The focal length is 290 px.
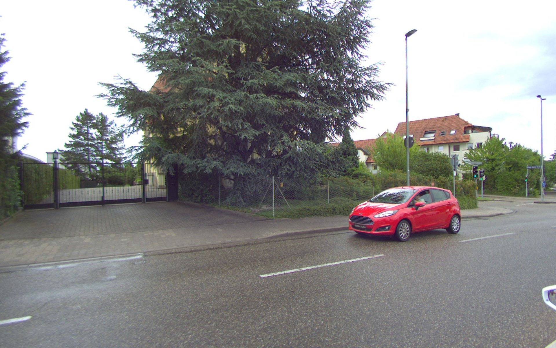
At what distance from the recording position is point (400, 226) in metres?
7.79

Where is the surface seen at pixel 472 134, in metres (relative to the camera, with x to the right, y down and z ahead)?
(33.96, -7.09, 50.37)

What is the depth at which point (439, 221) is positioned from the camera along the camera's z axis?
854 centimetres

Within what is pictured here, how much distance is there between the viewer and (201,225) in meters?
9.58

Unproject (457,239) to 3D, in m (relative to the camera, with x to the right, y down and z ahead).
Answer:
(5.39, 1.84, 8.67)

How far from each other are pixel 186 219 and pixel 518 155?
49893 mm

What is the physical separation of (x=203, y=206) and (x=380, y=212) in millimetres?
7835

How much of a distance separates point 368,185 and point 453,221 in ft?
19.0

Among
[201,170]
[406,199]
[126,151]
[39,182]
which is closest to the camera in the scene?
[406,199]

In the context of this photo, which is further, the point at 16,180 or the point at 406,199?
the point at 16,180

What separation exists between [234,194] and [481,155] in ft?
150

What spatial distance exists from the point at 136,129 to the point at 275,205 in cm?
697

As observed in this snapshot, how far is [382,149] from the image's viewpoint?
2284cm

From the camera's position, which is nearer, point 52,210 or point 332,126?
point 52,210

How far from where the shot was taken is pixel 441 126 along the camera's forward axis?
2196 inches

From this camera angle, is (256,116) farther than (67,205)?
No

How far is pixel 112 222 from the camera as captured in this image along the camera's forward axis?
954 cm

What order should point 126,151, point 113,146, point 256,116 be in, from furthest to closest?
point 113,146 → point 126,151 → point 256,116

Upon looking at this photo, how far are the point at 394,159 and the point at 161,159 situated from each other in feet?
59.4

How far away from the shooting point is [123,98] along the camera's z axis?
37.6 ft

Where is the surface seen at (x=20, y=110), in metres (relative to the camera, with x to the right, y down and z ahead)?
(-8.11, -1.96, 8.92)

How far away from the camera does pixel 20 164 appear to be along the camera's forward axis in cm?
1149

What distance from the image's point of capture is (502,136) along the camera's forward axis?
1703 inches
